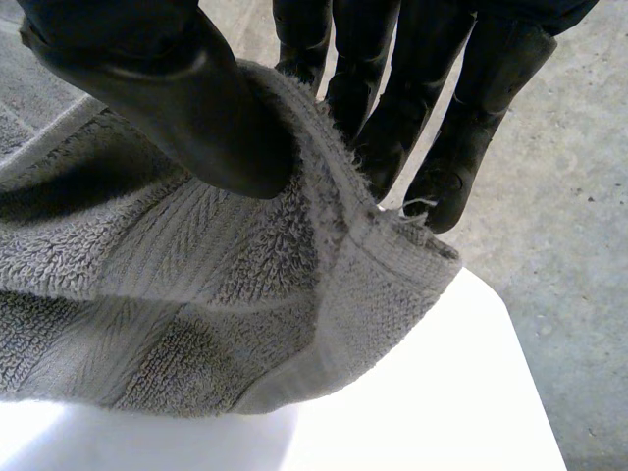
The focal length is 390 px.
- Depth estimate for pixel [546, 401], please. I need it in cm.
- About 72.3 centimetres.
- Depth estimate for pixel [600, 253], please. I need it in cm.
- About 62.2 centimetres.
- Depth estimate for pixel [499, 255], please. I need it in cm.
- About 66.8 centimetres.
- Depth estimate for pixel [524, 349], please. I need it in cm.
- About 70.5 centimetres.
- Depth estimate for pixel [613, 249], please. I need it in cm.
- About 61.5 centimetres.
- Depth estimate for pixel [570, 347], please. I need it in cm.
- About 68.0 centimetres.
